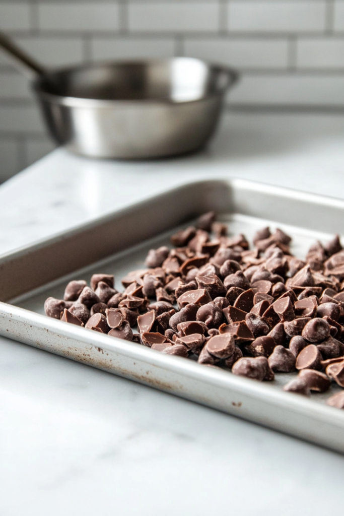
Question: Please report the distance between the lens and the chocolate chunk @ [253, 368]. (Unit: inches) Roughly is fine. Format: JSON
Answer: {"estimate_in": 16}

Question: Looking at this photo, what's the depth of the point at [118, 397]? (Unit: inches) Roughly is fine. Format: JSON
Answer: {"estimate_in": 16}

Question: Roughly how far is the point at [327, 412] from the chocolate chunk @ [253, 368] in the actual scene? (Unit: inches) Roughly is fine. Format: JSON
Answer: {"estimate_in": 2}

Question: Estimate the real-world distance between the point at [222, 382] and the point at [118, 397]. (Unit: inches) Roughly is fine. Format: JSON
Answer: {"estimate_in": 2}

Question: I want to know how far the point at [222, 382] is from the camera. (Unit: inches) Roughly is fine. Format: JSON
Answer: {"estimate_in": 16}

Question: What's the depth of the point at [327, 412] in this frame? (Unit: inches) Roughly is fine. Format: JSON
Answer: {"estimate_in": 15}

Question: How far away from the viewer does the point at [189, 436] sit? (Unit: inches) Roughly is fine. Format: JSON
Answer: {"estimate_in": 16}

